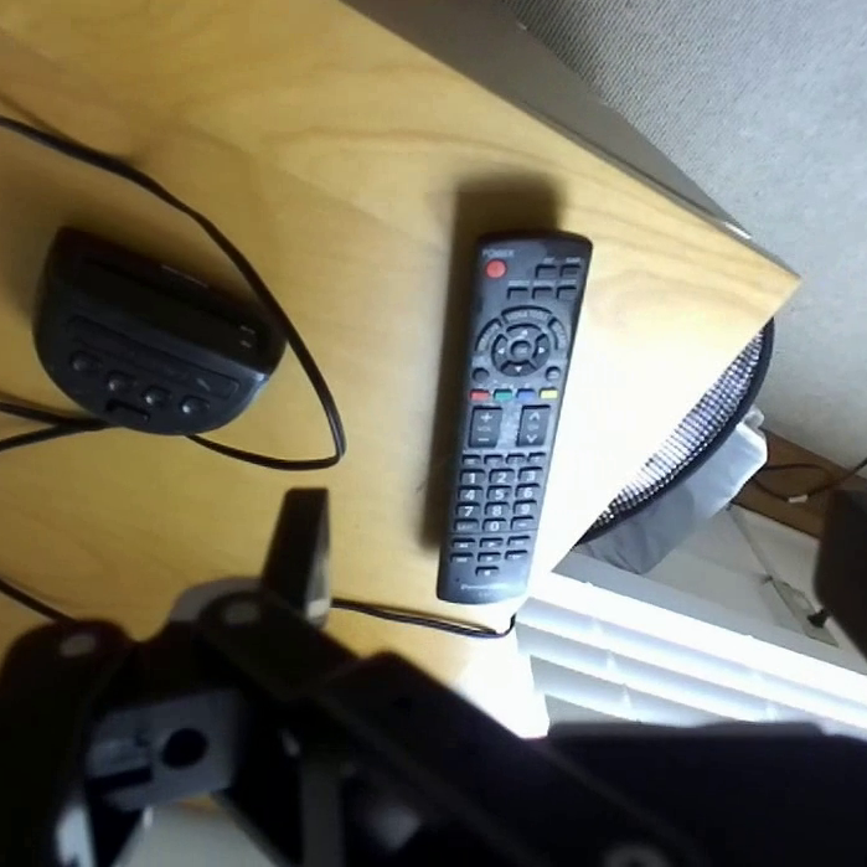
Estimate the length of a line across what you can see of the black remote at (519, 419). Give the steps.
Real size ≈ 4.6 cm
Endpoints: (462, 410), (557, 426)
Size in pixels = sqrt((557 - 462)^2 + (426 - 410)^2) = 96 px
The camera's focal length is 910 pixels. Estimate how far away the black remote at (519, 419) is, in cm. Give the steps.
Depth = focal length * real size / size in pixels = 910 * 4.6 / 96 = 43.6 cm
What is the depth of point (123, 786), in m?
0.110
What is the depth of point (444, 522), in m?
0.457
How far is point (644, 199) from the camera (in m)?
0.390
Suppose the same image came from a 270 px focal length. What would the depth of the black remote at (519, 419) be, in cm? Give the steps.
Depth = focal length * real size / size in pixels = 270 * 4.6 / 96 = 12.9 cm
